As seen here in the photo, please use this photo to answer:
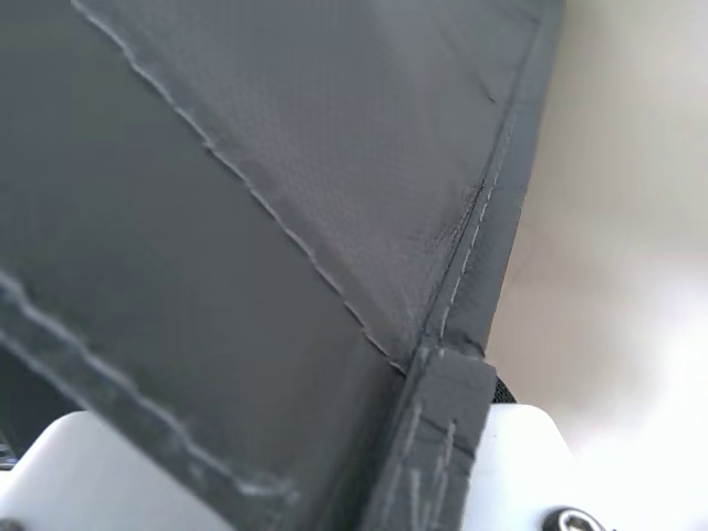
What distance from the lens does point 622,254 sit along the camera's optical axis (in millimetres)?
242

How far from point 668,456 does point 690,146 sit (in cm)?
16.4

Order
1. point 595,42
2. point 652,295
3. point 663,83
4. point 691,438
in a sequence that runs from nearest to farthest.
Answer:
point 691,438
point 652,295
point 663,83
point 595,42

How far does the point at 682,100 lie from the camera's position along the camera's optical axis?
9.86 inches

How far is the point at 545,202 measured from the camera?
284 millimetres

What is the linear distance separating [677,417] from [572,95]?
0.699 feet

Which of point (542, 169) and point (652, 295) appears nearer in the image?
point (652, 295)

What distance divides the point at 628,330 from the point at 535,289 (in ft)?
0.183

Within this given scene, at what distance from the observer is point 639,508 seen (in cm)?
19.8

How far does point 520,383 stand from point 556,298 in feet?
0.180

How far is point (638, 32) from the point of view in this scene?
283 millimetres

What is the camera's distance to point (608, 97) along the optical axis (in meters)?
0.281

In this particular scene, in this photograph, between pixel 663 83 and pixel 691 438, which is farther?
pixel 663 83

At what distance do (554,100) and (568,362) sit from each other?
0.186 metres

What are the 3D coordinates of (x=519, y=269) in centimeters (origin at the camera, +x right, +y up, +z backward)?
(10.6, -0.3, -27.9)

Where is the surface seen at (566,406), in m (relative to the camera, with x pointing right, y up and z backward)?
(0.114, -0.076, -0.232)

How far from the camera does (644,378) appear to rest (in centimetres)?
21.4

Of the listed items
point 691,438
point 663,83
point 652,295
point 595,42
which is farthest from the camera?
point 595,42

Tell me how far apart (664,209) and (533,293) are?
0.083 meters

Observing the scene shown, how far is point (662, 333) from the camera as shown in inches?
8.51

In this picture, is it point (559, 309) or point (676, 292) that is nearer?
point (676, 292)

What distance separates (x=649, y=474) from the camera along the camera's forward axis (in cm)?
20.0

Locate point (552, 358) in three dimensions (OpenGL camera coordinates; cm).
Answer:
(11.2, -5.4, -24.6)
